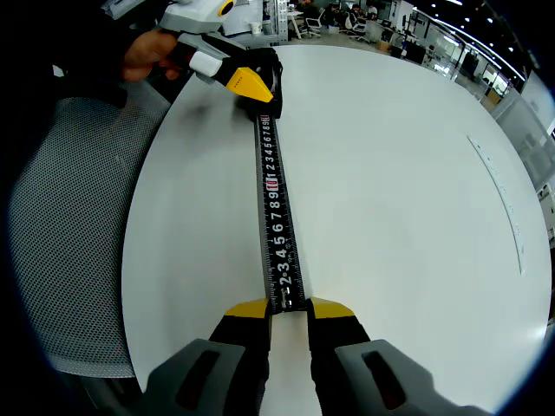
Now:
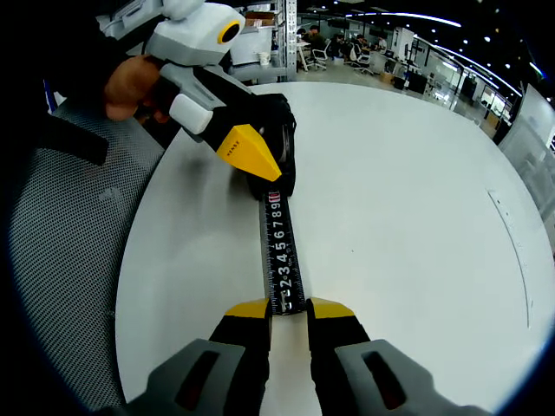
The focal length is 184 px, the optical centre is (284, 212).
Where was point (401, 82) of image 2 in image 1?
[398, 51]
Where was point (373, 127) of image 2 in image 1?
[352, 77]
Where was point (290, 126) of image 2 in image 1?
[277, 69]
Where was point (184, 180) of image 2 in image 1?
[191, 120]
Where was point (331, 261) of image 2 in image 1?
[310, 158]
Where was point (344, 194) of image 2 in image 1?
[321, 118]
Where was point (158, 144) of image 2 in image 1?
[165, 99]
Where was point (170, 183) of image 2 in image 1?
[179, 124]
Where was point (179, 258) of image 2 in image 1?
[188, 169]
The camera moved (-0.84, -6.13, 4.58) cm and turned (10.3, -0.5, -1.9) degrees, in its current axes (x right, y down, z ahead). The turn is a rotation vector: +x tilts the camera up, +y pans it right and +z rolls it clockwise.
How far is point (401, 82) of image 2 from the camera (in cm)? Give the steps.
In image 1: (398, 51)
Lens distortion: too large to triangulate
Depth by eye ≈ 267.9 cm
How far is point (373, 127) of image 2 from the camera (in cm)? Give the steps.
In image 1: (352, 77)
Lens distortion: too large to triangulate
Depth by eye ≈ 26.6 cm
